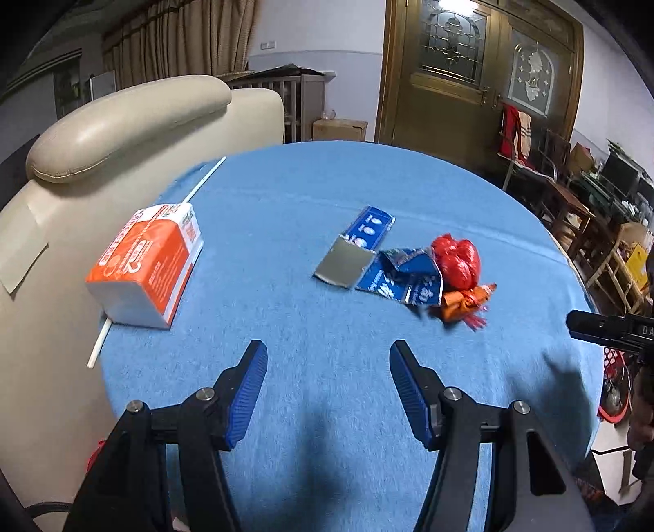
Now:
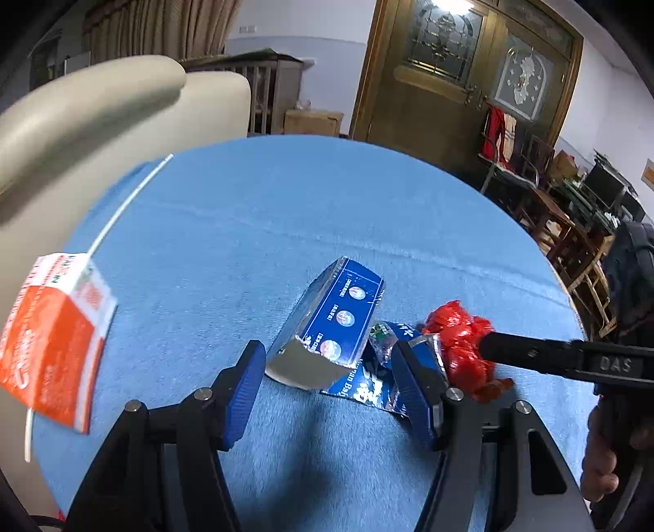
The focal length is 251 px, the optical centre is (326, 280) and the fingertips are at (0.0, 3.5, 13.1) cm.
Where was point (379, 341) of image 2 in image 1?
[393, 257]
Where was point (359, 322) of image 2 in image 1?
[378, 233]
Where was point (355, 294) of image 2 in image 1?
[375, 221]
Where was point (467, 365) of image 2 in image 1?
[454, 266]
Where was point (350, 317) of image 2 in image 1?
[372, 230]
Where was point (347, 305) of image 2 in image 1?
[370, 225]
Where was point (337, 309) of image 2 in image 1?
[363, 227]
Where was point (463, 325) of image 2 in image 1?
[451, 244]
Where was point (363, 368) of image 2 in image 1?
[384, 275]
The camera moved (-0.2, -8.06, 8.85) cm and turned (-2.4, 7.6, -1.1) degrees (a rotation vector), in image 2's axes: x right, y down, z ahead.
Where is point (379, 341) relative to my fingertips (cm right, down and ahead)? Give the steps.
In image 1: (393, 257)
Lens distortion: small
With the camera's turn undone = (393, 257) rotated by (2.4, -7.6, 1.1) degrees = (359, 248)
Shift in y = 248 - 341 = -93 px
Pixels from centre = 248 - 280 = -32 px
Depth = (focal length · move down - pixels from centre · move ahead) / shift = (251 · (-8.06) - (-32) · 8.85) / (-93) = (-2023.06 - (-283.2)) / (-93) = -1739.86 / (-93) = 18.7 cm
Right of the camera ≈ 4.1 cm
Down from the camera ≈ 4.7 cm
From the fingertips = (right, down, depth) - fingertips = (4.1, 4.7, 18.7) - (0.0, 3.5, 13.1) = (4.1, 1.2, 5.6) cm
Would closing now pinch that exact spot? no
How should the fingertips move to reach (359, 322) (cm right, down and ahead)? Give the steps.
In image 1: (378, 233)
Lens distortion: small
With the camera's turn undone = (378, 233) rotated by (2.4, -7.6, 1.1) degrees = (345, 224)
Shift in y = 224 - 322 = -98 px
Pixels from centre = 224 - 280 = -56 px
Depth = (focal length · move down - pixels from centre · move ahead) / shift = (251 · (-8.06) - (-56) · 8.85) / (-98) = (-2023.06 - (-495.6)) / (-98) = -1527.46 / (-98) = 15.6 cm
Right of the camera = (x - centre x) · depth / focal length = (359 - 326) · 15.6 / 251 = 2.1 cm
Down from the camera = (y - centre y) · depth / focal length = (322 - 280) · 15.6 / 251 = 2.6 cm
From the fingertips = (right, down, depth) - fingertips = (2.1, 2.6, 15.6) - (0.0, 3.5, 13.1) = (2.1, -0.9, 2.5) cm
Would closing now pinch that exact spot? no
